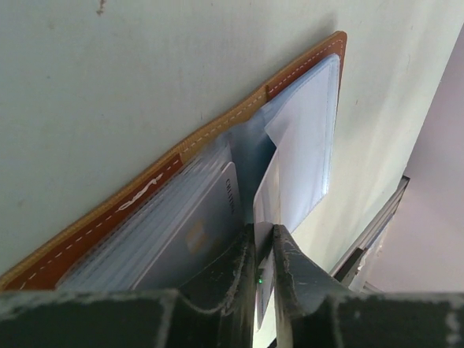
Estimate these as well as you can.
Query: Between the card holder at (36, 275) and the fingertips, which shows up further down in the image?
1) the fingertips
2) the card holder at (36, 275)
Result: 2) the card holder at (36, 275)
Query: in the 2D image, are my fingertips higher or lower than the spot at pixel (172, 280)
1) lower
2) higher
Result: 2) higher
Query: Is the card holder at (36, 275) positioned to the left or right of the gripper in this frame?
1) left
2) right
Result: 1) left
